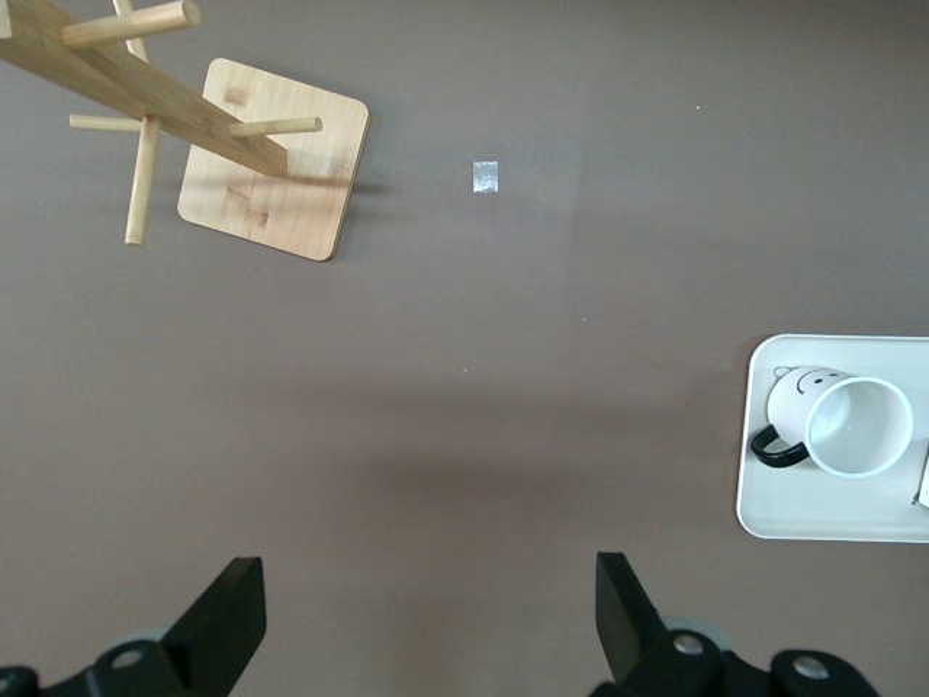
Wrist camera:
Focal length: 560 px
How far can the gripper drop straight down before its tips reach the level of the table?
16.6 inches.
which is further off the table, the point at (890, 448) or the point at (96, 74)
The point at (96, 74).
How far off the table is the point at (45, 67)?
12.1 inches.
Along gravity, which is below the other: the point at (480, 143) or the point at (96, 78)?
The point at (480, 143).
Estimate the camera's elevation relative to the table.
22.6 inches.
